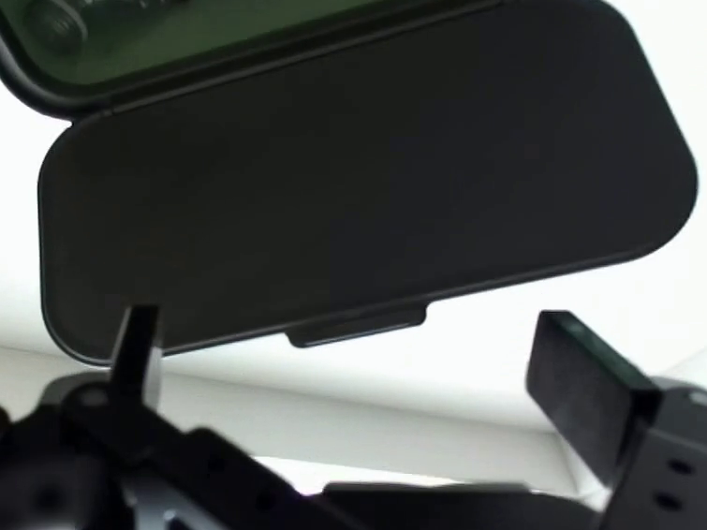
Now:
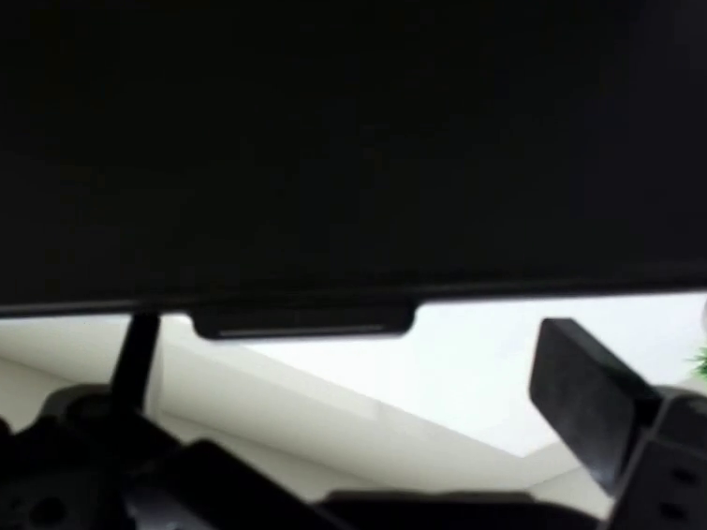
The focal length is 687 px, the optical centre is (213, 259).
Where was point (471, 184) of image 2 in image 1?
[452, 213]
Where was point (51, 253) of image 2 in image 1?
[188, 304]
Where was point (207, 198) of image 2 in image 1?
[280, 251]
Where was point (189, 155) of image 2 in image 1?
[262, 223]
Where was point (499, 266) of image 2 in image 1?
[475, 267]
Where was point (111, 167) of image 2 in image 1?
[213, 239]
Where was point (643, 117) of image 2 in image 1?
[563, 145]
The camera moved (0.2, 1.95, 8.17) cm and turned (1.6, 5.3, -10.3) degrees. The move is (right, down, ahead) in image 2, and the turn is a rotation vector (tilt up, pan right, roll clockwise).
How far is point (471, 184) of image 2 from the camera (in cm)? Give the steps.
Match in image 1: (452, 213)
Lens distortion: small
Without the rotation = (452, 213) rotated by (-1.6, -5.3, 10.3) degrees = (385, 270)
Disparity in x = 385 − 471 = -86 px
Pixels from centre = 385 − 213 = 172 px
Depth = (focal length × move right − pixels from centre × move ahead) ÷ disparity = (687 × 0.2 − 172 × 8.17) ÷ (-86) = (137.4 − 1405.24) ÷ (-86) = -1267.84 ÷ (-86) = 14.7 cm
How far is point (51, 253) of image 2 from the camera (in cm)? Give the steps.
Match in image 1: (188, 304)
Lens distortion: small
Without the rotation = (188, 304) rotated by (-1.6, -5.3, 10.3) degrees = (115, 313)
Disparity in x = 115 − 51 = 64 px
Pixels from centre = 115 − 213 = -98 px
Depth = (focal length × move right − pixels from centre × move ahead) ÷ disparity = (687 × 0.2 − (-98) × 8.17) ÷ 64 = (137.4 − (-800.66)) ÷ 64 = 938.06 ÷ 64 = 14.7 cm
